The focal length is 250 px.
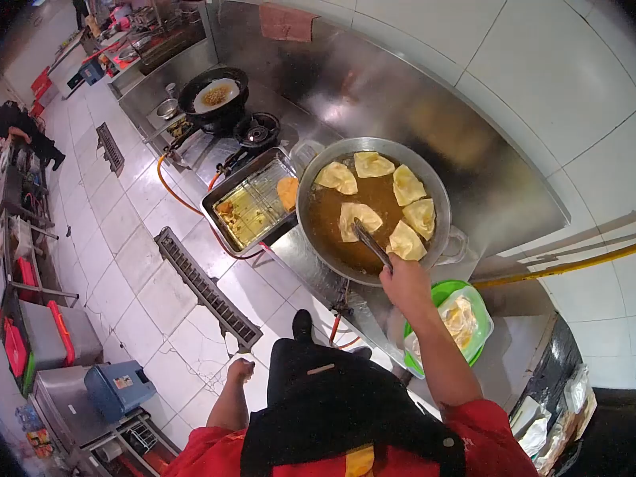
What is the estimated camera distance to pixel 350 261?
66.4cm

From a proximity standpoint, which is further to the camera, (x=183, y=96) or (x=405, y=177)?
(x=183, y=96)

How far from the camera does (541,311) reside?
95.7cm

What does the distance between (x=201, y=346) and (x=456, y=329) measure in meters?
1.480

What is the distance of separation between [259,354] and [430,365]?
1.236m

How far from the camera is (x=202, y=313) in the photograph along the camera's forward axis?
1.458 meters

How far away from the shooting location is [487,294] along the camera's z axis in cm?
125.5

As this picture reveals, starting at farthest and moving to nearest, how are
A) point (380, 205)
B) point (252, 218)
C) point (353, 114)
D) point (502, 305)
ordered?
point (502, 305) > point (353, 114) > point (252, 218) > point (380, 205)

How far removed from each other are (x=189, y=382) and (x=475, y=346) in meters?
1.686

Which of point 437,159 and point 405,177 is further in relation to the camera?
point 437,159

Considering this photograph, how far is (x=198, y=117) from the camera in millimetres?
978

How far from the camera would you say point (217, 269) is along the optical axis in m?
1.519

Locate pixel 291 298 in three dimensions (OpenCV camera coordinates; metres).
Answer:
(-0.161, 0.363, 1.461)

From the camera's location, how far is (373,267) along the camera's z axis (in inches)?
26.05

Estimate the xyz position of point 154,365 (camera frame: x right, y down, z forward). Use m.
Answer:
(-1.194, 0.905, 1.302)

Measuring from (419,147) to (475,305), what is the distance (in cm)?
69.2

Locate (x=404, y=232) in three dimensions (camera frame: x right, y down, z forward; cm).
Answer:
(25.2, -1.9, 68.8)

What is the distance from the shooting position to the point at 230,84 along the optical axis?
91.4 cm

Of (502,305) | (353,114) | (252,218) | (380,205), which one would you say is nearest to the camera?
(380,205)

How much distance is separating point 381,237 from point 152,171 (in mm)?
2052

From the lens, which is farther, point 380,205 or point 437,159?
point 437,159

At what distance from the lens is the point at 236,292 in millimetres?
1496

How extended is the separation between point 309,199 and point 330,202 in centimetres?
6.1
